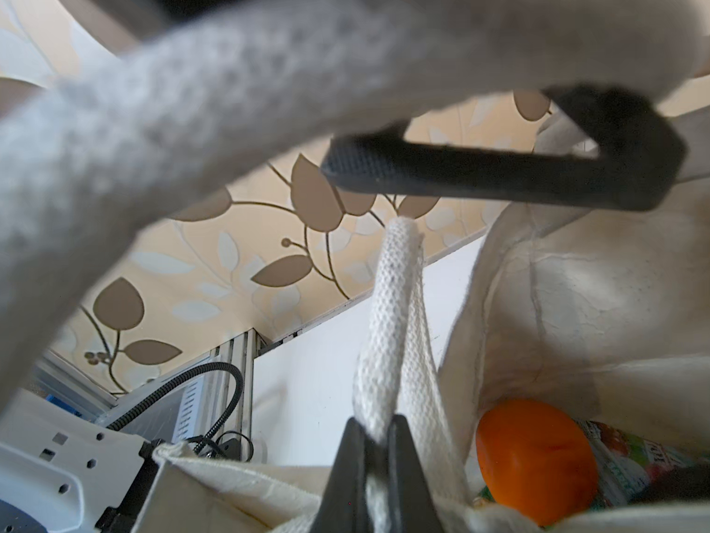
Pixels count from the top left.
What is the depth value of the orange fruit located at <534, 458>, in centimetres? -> About 21.0cm
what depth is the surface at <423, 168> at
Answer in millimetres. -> About 75mm
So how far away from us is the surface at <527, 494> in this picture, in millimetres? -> About 203mm
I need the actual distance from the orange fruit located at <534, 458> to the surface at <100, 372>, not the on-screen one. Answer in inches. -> About 27.9in
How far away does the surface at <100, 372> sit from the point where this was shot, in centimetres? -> About 61.1cm
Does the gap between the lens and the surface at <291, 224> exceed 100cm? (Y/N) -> N
